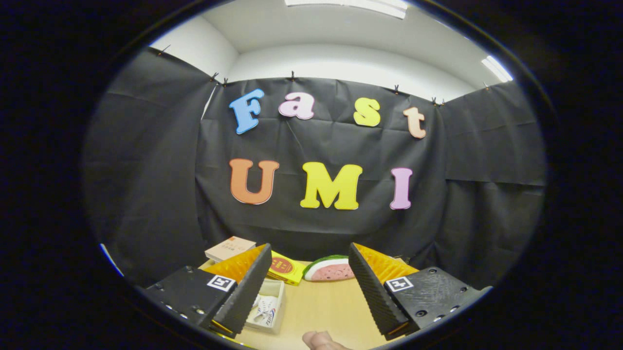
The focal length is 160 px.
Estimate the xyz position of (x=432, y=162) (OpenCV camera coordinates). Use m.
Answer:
(0.859, -0.136, 0.912)

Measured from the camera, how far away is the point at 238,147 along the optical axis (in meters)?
0.929

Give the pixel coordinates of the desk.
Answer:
(321,304)

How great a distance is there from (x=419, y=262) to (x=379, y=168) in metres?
0.943

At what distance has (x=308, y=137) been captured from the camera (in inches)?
36.54

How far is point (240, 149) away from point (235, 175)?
0.196 metres

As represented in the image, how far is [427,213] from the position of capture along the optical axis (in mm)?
886

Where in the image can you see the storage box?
(266, 307)

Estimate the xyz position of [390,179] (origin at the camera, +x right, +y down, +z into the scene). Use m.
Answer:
(0.468, 0.006, 0.918)

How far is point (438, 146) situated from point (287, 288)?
1.421 meters

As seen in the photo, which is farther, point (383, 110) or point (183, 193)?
point (383, 110)

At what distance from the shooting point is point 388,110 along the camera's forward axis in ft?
3.130

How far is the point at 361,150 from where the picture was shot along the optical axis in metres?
0.928

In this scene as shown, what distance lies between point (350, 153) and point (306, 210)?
46.3 cm

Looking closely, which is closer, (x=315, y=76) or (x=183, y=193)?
(x=183, y=193)

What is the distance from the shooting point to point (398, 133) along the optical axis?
0.939m

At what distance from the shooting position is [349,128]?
937mm

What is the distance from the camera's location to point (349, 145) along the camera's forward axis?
0.926 metres
